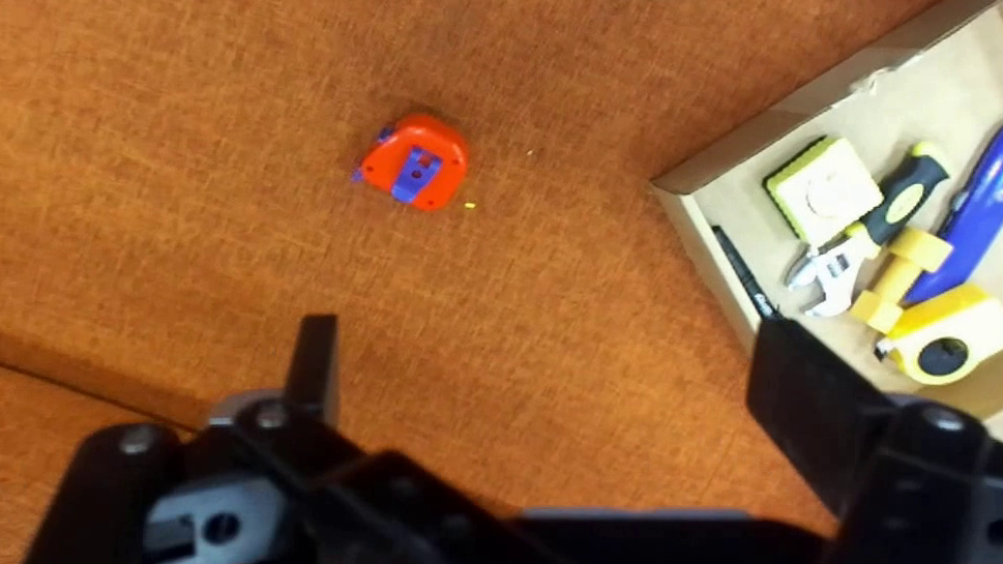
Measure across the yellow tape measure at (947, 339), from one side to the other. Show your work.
True size ≈ 5.4 cm
Edge pixels: (923, 302), (970, 372)
Size in pixels = √((970 − 923)² + (372 − 302)²) = 84 px
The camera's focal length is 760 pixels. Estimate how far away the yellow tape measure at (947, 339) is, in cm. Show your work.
Depth = focal length × true size / size in pixels = 760 × 5.4 / 84 = 48.9 cm
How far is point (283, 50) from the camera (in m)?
0.474
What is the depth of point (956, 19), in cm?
43.9
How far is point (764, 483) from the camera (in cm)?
55.2
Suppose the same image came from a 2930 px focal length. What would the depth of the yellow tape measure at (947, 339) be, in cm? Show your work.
Depth = focal length × true size / size in pixels = 2930 × 5.4 / 84 = 188.4 cm
